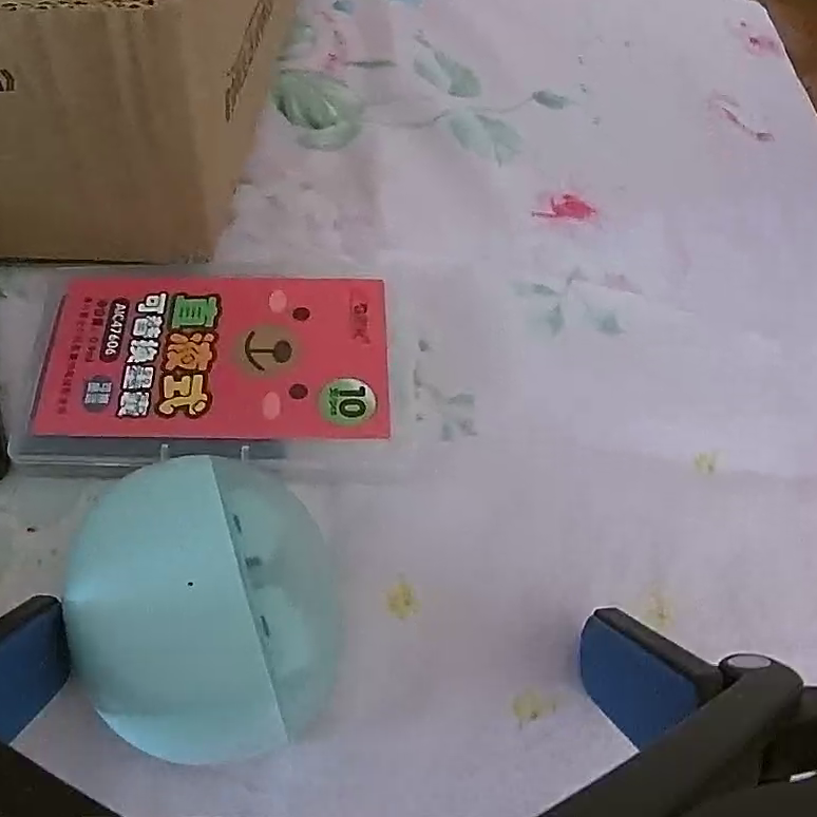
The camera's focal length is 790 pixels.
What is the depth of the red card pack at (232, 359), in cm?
17.8
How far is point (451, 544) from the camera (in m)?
0.159
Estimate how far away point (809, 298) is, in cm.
19.8
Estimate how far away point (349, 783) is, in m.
0.134
